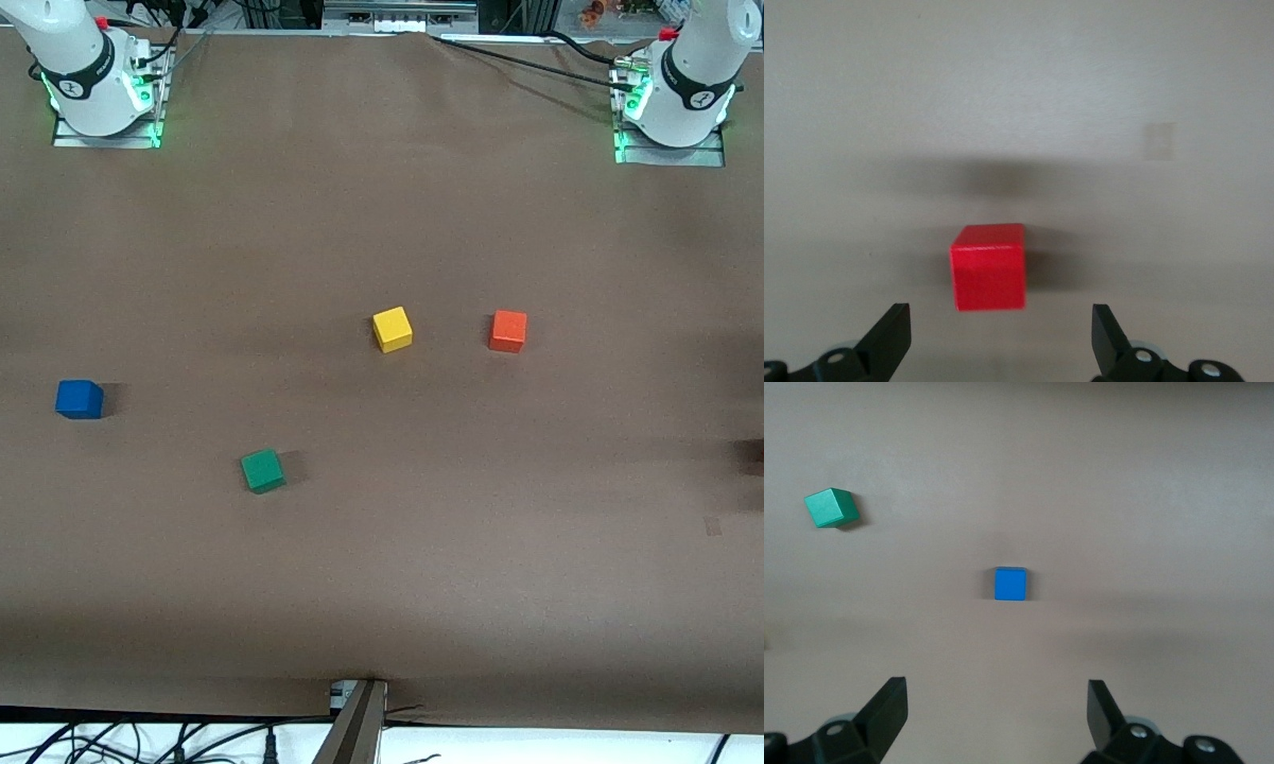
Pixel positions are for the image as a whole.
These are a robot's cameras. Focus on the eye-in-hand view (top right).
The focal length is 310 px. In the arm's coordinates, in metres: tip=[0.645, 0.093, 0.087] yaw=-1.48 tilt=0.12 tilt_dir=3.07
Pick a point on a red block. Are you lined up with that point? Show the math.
Red block: pixel (989, 266)
Going straight down, the gripper lands at: (1007, 277)
Offset right in the picture ≈ -0.011 m
Offset up in the picture ≈ 0.008 m
Picture right, in the arm's axes = (cos(yaw), sin(yaw)) = (cos(-1.48), sin(-1.48)) = (0.091, -0.996)
Picture up, in the arm's axes = (-sin(yaw), cos(yaw)) = (0.996, 0.091)
Move = offset right · picture right + offset up · picture up = -0.011 · (0.091, -0.996) + 0.008 · (0.996, 0.091) = (0.007, 0.012) m
Goal = tip + move = (0.645, 0.093) + (0.007, 0.012) = (0.652, 0.105) m
Distance to move = √(0.007² + 0.012²) = 0.014 m
Lined up (within 0.02 m)? 0.014 < 0.02, so yes
